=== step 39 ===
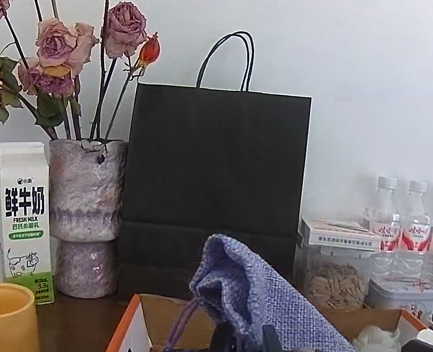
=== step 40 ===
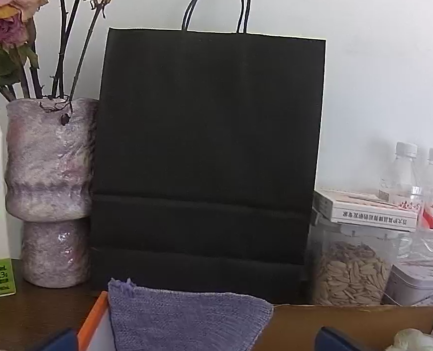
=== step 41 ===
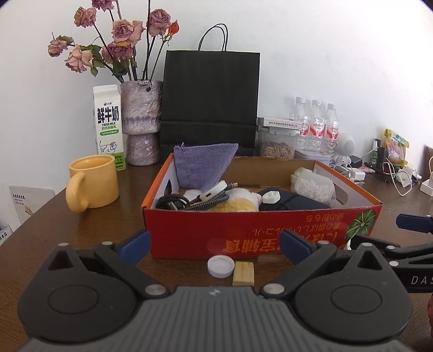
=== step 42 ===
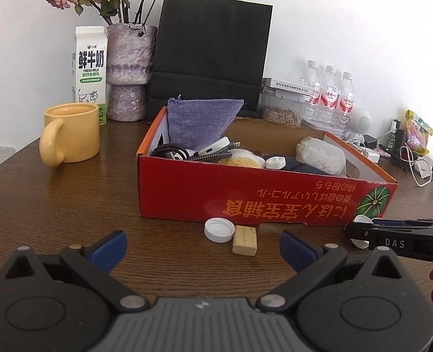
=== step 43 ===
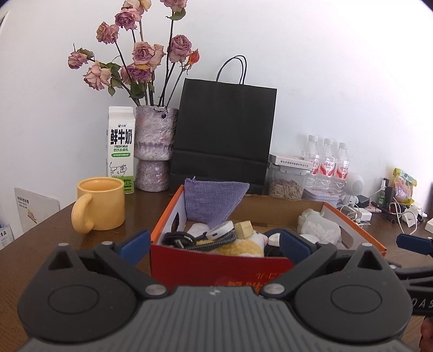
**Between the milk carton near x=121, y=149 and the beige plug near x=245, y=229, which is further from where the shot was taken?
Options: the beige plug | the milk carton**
the milk carton

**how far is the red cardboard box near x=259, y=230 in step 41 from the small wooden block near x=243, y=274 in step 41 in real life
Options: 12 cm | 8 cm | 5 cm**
5 cm

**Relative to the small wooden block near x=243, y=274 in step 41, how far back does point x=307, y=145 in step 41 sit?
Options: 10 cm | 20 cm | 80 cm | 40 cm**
40 cm

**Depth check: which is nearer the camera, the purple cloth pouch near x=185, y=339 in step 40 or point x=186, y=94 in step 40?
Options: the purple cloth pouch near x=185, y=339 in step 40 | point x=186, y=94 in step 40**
the purple cloth pouch near x=185, y=339 in step 40

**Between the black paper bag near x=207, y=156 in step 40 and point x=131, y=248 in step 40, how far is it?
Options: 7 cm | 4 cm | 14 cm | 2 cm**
14 cm

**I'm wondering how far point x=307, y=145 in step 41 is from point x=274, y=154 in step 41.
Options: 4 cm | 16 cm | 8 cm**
16 cm

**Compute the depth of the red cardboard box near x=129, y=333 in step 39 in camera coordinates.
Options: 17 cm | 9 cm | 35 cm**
35 cm

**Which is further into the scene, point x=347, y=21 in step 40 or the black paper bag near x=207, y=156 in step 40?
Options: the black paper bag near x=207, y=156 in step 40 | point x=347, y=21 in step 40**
point x=347, y=21 in step 40

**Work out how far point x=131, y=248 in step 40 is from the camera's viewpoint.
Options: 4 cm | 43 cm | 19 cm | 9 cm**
43 cm

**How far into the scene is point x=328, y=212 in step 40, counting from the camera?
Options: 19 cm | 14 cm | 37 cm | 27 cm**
37 cm

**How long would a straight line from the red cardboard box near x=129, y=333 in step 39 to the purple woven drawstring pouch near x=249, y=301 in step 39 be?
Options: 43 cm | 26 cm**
26 cm

